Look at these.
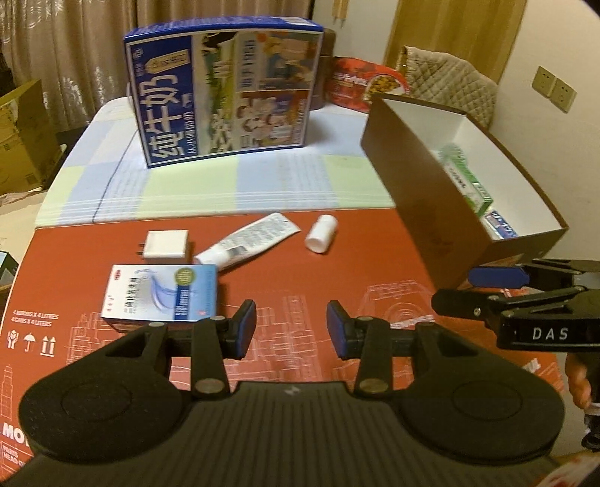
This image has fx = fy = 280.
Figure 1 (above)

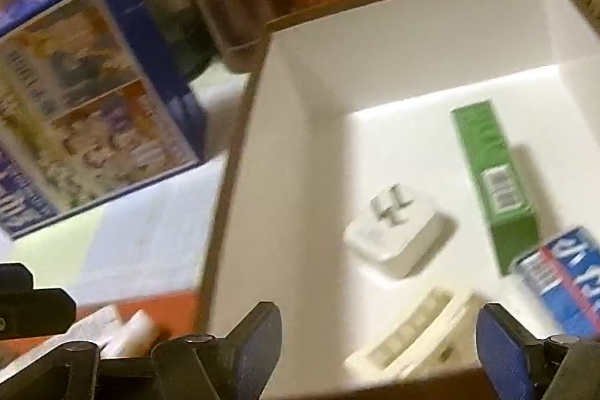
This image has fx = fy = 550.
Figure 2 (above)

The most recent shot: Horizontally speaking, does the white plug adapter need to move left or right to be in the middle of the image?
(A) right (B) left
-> B
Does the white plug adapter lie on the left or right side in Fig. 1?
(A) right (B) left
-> B
